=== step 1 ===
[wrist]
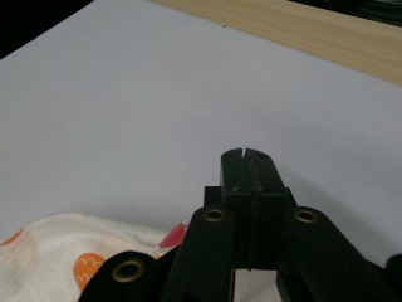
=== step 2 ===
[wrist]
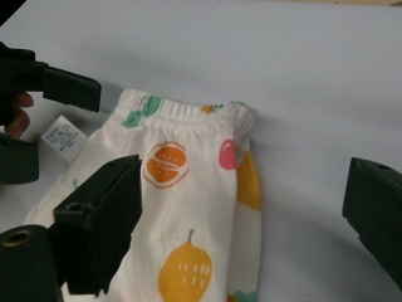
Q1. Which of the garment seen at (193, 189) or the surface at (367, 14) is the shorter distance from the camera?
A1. Between the surface at (367, 14) and the garment seen at (193, 189), the nearer to the camera turns out to be the garment seen at (193, 189).

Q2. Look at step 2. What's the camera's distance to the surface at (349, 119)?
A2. From where the picture was taken, the surface at (349, 119) is about 0.139 m away.

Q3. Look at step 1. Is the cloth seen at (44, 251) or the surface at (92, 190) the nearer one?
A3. Out of the cloth seen at (44, 251) and the surface at (92, 190), closest to the camera is the cloth seen at (44, 251).

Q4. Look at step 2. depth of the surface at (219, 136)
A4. The range from the camera to the surface at (219, 136) is 0.135 m.

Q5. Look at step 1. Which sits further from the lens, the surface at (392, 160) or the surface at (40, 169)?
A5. Seen from the camera, of the surface at (40, 169) and the surface at (392, 160) the further one is the surface at (40, 169).

